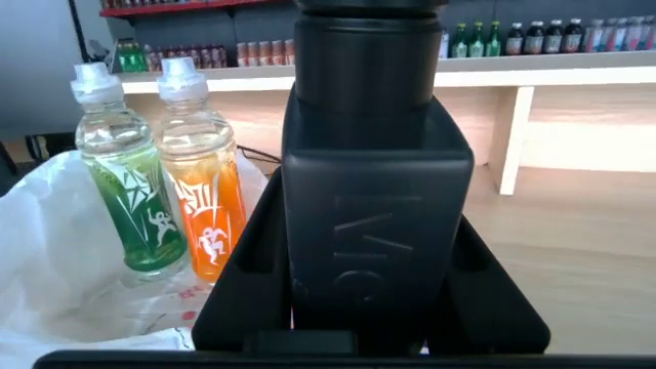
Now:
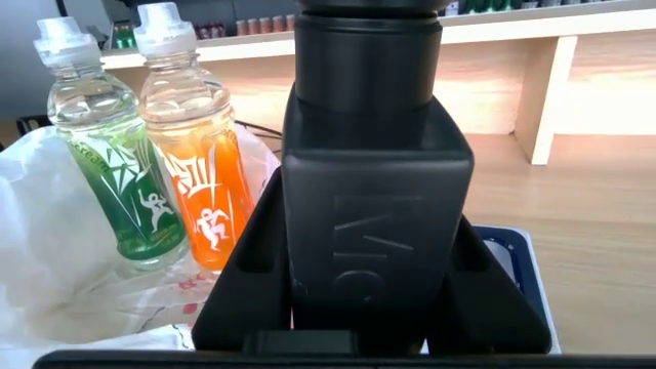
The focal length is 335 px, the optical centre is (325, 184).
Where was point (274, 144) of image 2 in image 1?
[268, 167]
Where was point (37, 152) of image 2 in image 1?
[60, 173]
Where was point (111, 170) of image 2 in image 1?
[126, 191]
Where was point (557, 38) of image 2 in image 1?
[517, 87]
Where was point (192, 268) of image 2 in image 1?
[191, 279]
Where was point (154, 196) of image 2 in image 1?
[160, 214]
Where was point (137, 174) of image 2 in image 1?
[148, 195]
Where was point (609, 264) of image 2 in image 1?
[554, 285]
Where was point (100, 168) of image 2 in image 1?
[117, 189]
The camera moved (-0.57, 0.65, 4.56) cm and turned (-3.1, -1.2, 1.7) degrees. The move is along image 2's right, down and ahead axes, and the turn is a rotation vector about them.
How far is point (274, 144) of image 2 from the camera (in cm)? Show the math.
Same point in image 1: (268, 167)
Lens distortion: small
Corrected for the turn = (268, 167) rotated by (3.1, 1.2, -1.7) degrees = (274, 150)
Parallax in y = 150 - 144 = 6 px, too small to triangulate
Depth by eye ≈ 58.3 cm
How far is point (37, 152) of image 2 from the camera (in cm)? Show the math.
Same point in image 1: (60, 173)
Lens distortion: small
Corrected for the turn = (60, 173) rotated by (3.1, 1.2, -1.7) degrees = (70, 163)
Parallax in x = 70 - 37 = 33 px
Pixels from centre = 70 - 325 = -255 px
Depth = (focal length × move right - pixels from centre × move ahead) / parallax = (335 × (-0.57) - (-255) × 4.56) / 33 = (-190.95 - (-1162.8)) / 33 = 971.85 / 33 = 29.4 cm
